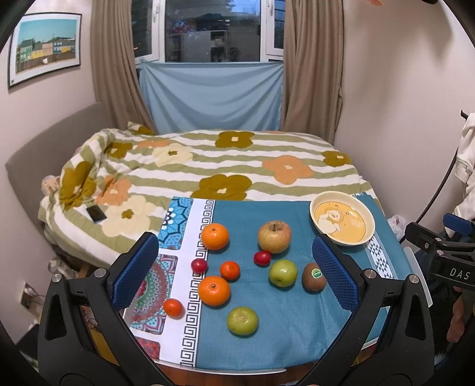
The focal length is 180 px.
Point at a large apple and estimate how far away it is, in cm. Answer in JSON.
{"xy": [273, 236], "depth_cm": 34.8}
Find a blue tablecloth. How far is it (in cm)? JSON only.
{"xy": [285, 332], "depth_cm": 23.1}
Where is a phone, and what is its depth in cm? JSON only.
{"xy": [96, 214], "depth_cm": 68.1}
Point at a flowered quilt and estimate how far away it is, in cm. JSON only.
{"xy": [208, 166], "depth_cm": 102.9}
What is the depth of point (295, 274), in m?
0.297
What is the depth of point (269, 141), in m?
1.256
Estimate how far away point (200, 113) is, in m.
1.598
